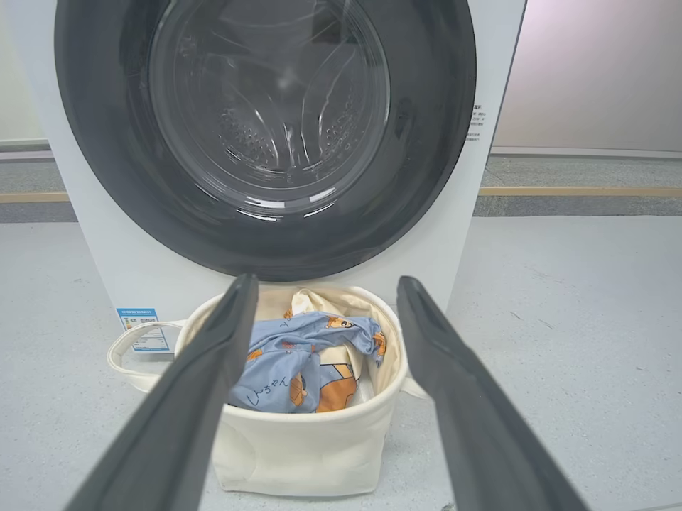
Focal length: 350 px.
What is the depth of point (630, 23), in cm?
124.3
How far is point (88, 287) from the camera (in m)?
0.94
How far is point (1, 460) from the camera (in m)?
0.54
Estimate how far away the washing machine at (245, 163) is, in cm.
48.9
